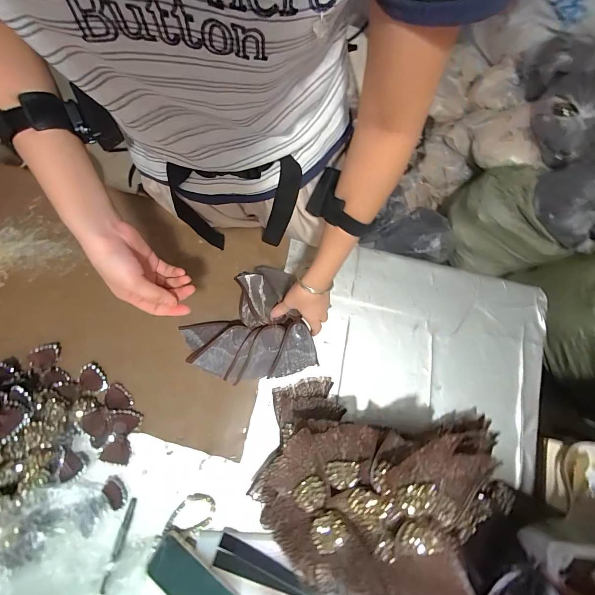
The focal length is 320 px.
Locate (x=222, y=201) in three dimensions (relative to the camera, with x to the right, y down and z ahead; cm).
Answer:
(-10.2, -13.1, 42.3)

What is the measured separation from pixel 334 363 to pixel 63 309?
1.797 ft

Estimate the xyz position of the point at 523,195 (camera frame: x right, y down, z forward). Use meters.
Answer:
(0.741, -0.338, 1.062)

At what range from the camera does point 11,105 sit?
0.976 feet

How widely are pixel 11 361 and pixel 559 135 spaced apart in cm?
160.3

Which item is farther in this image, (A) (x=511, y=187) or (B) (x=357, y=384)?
(A) (x=511, y=187)

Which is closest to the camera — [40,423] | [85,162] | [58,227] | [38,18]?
[38,18]

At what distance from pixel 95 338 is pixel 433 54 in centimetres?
67.3

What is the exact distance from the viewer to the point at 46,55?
0.231 m

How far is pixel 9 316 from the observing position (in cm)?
60.3

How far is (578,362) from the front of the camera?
1027mm

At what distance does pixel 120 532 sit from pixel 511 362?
0.776 m

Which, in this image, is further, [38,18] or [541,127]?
[541,127]

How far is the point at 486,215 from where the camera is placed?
1.145m

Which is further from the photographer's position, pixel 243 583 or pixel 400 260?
pixel 400 260

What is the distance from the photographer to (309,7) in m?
0.198

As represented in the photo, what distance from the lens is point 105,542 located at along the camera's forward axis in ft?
1.746

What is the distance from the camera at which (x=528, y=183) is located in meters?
1.052

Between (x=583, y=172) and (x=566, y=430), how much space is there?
0.756 m

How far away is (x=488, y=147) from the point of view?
46.39 inches

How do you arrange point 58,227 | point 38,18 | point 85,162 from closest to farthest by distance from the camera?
point 38,18 < point 85,162 < point 58,227

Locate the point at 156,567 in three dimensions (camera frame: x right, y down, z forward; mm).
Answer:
(-239, 454, 532)

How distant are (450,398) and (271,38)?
2.049 ft
